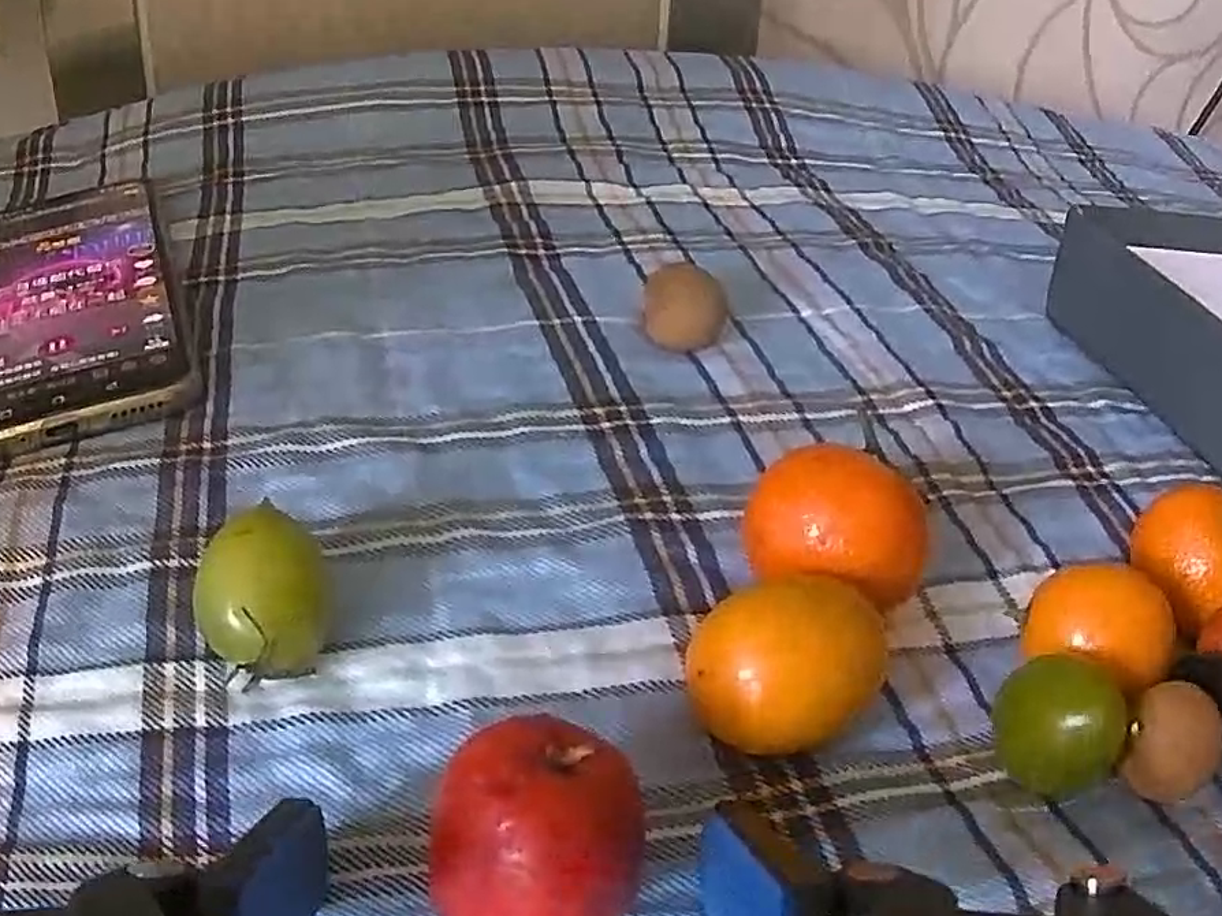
Would a coin placed midway between the lit phone and the red apple be on the left of the red apple in the photo?
a. no
b. yes
b

Sweeping a sheet leftward across the whole view, which ends up covered last: the kiwi or the lit phone?
a. the kiwi
b. the lit phone
b

With a dark bar growing down from the image's top, would the red apple stay uncovered longer than the lit phone?
a. yes
b. no
a

Which wording, closer to or farther from, turns 'the kiwi is ___ the lens than the red apple' into a correct statement?
a. closer to
b. farther from
b

If a lamp at the camera lit two equally pale objects, which would get more light, the red apple or the lit phone?
a. the red apple
b. the lit phone
a

